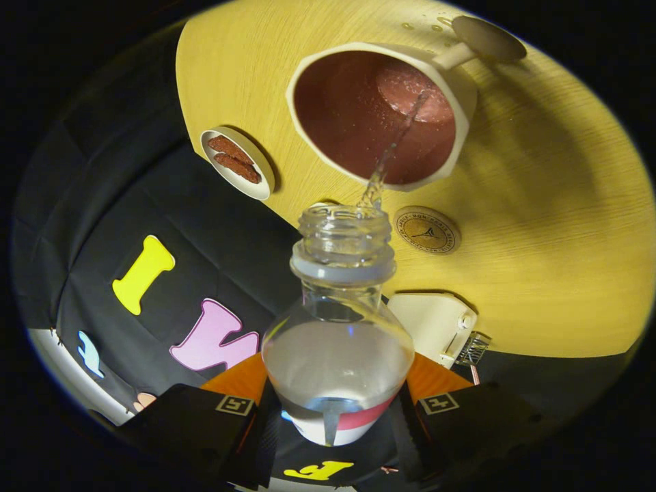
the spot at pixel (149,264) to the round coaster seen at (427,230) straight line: 0.805 metres
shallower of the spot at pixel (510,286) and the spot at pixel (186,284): The spot at pixel (510,286)
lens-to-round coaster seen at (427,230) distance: 0.280 metres
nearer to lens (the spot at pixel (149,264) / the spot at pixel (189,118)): The spot at pixel (189,118)
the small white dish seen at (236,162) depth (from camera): 0.400 metres
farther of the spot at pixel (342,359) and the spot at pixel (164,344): The spot at pixel (164,344)
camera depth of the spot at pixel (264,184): 0.463 metres
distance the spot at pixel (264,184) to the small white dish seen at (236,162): 0.087 metres
